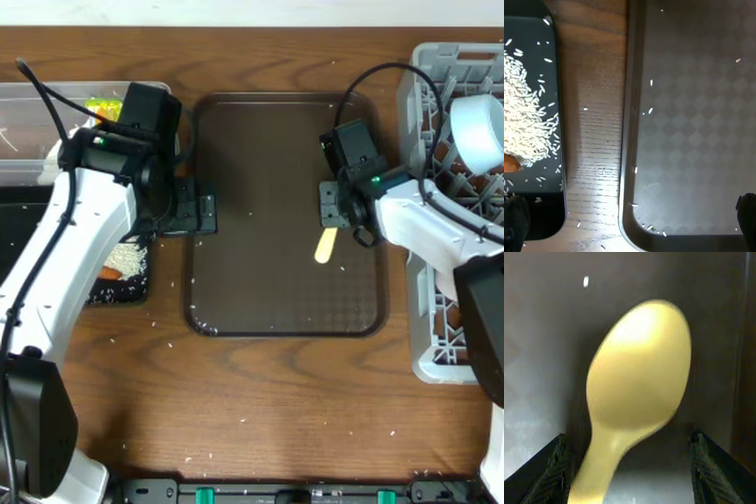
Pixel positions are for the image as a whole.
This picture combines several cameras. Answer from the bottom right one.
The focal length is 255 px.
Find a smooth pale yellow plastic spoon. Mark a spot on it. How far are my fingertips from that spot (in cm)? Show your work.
Where the fingertips would meet: at (624, 455), depth ≈ 9.5 cm
Smooth pale yellow plastic spoon: at (637, 371), depth ≈ 8.7 cm
Forward = object depth - fingertip depth = 8.7 - 9.5 = -0.8 cm
Right of the fingertips ≈ 0.4 cm
Down from the fingertips ≈ -3.2 cm
Distance = √(forward² + right² + down²) = √((-0.8)² + 0.4² + (-3.2)²) = 3.3 cm
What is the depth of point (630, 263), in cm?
9.7
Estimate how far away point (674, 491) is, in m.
0.099
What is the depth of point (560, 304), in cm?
9.8
